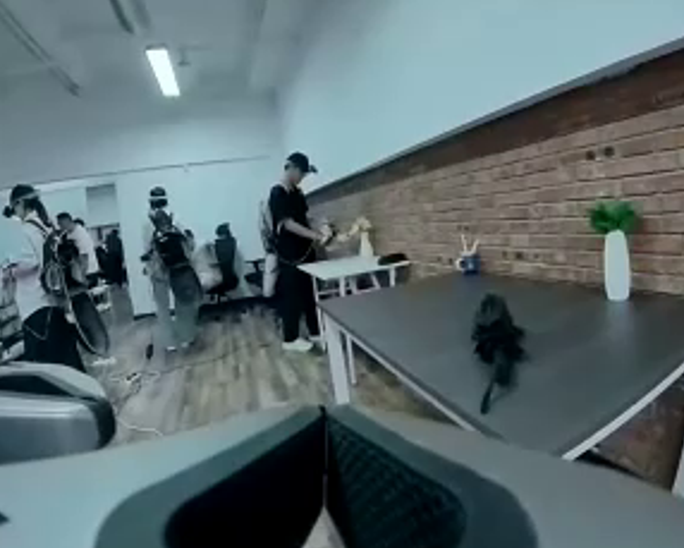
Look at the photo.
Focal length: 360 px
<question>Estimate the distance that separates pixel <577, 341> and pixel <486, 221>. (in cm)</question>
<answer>97.1</answer>
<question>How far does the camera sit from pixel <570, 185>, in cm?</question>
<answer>116.5</answer>
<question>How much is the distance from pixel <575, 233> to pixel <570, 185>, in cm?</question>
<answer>17.5</answer>
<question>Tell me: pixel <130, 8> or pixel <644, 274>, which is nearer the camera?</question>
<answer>pixel <644, 274></answer>
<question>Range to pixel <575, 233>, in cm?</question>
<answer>119.0</answer>
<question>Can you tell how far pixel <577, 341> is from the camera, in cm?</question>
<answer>77.7</answer>
